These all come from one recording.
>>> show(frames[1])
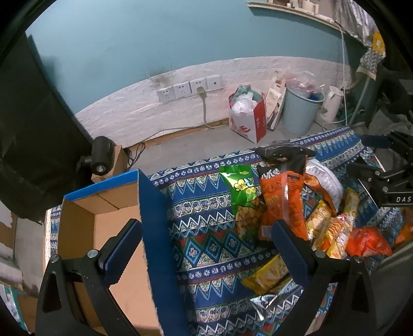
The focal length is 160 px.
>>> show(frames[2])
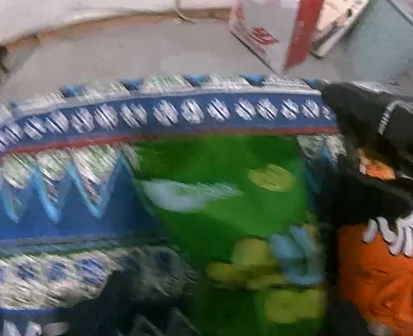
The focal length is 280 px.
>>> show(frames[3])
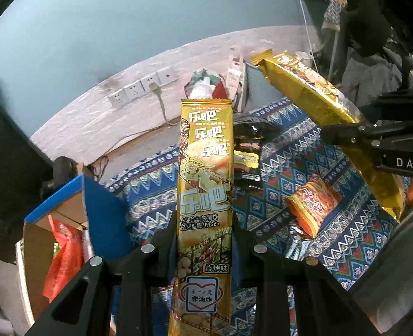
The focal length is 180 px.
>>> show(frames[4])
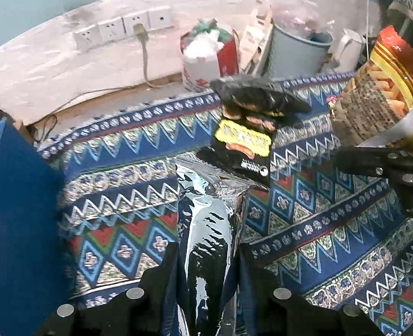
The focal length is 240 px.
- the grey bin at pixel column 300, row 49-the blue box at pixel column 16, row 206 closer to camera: the blue box
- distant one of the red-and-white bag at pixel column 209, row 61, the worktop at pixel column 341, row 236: the red-and-white bag
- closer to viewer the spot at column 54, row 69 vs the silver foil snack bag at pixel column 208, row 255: the silver foil snack bag at pixel column 208, row 255
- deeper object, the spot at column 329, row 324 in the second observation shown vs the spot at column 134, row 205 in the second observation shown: the spot at column 134, row 205 in the second observation shown
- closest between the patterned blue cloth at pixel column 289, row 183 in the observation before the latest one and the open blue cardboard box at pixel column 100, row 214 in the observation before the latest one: the open blue cardboard box
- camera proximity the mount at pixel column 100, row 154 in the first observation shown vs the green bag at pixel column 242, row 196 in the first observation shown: the green bag
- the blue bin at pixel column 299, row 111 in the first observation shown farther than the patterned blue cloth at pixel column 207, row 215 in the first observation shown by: 415 mm
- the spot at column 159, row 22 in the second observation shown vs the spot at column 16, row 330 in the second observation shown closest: the spot at column 16, row 330 in the second observation shown
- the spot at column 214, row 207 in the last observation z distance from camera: 115 mm
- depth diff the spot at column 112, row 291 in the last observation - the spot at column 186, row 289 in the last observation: 84 mm
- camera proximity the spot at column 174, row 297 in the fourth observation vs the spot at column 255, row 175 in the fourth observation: the spot at column 174, row 297 in the fourth observation
